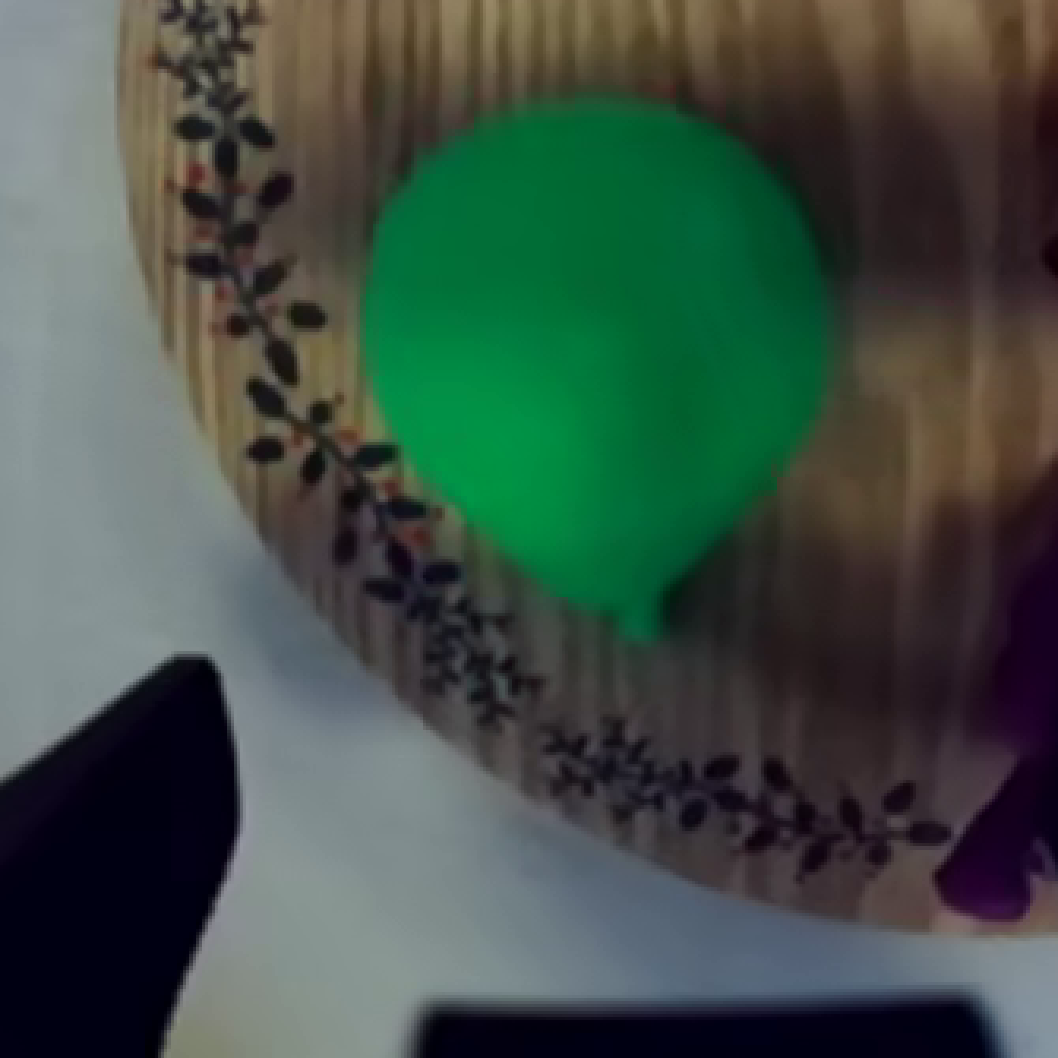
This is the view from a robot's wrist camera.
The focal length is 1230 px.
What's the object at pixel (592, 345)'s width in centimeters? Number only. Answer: 7.0
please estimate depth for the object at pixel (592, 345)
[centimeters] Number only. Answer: 16.3
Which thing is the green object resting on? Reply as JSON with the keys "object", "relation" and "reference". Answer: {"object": "green rounded object", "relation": "on", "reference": "round wooden surface"}
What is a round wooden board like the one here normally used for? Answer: A board like this is normally used for serving or holding food.
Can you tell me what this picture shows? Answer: A smooth, rounded green object with a small nub lies on a round wooden surface decorated with leafy sprigs, with part of something purple at the right and dark gripper parts at the edges.
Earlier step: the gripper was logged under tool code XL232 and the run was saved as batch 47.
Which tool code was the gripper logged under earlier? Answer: The gripper was logged under tool code XL232.
